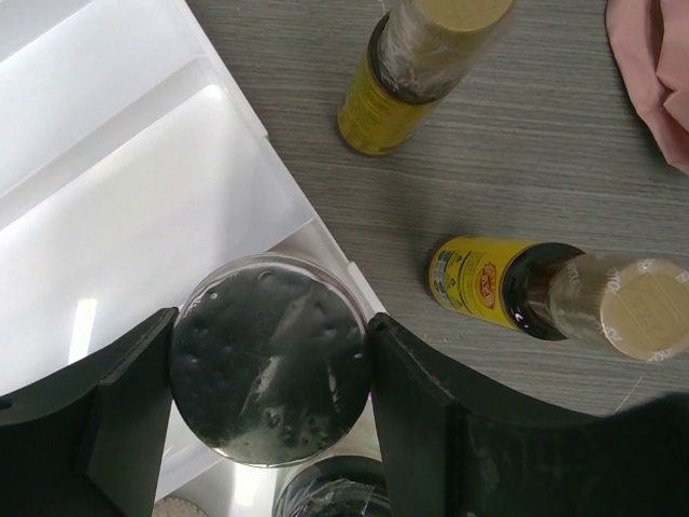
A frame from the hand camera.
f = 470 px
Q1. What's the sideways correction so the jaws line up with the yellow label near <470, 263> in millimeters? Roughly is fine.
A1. Right 89 millimeters.

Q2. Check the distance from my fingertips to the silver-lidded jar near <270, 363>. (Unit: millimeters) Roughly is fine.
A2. 28 millimeters.

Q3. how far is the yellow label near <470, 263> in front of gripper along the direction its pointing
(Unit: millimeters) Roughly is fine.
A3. 51 millimeters.

